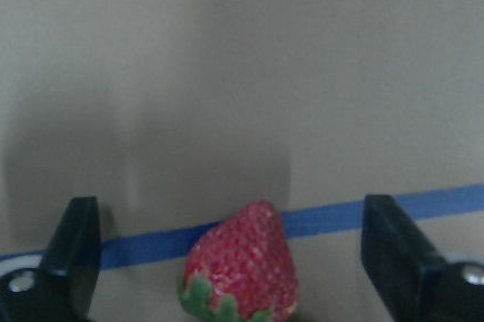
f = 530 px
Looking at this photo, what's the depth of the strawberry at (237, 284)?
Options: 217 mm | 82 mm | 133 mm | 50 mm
133 mm
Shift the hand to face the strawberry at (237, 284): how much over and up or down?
0 mm to the right, 5 mm down.
